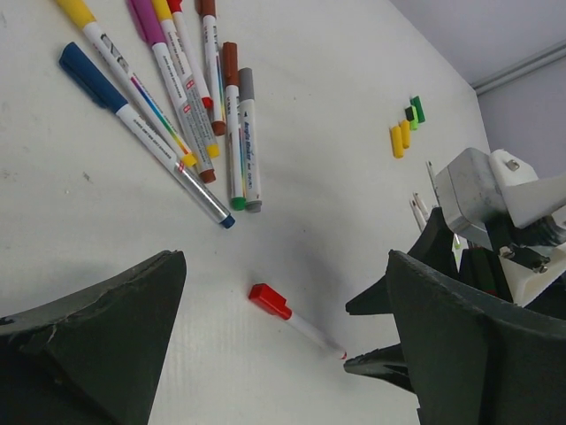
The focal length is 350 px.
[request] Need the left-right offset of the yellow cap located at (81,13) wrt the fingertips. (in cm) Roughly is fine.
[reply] left by 12
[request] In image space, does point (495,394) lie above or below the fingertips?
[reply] Below
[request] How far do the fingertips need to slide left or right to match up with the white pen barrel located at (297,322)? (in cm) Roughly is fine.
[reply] right by 1
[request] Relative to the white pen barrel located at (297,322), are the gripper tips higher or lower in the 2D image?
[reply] Higher
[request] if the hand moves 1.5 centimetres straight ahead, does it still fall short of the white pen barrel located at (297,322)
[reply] Yes
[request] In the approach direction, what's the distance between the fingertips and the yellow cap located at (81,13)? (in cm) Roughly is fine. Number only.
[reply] 14
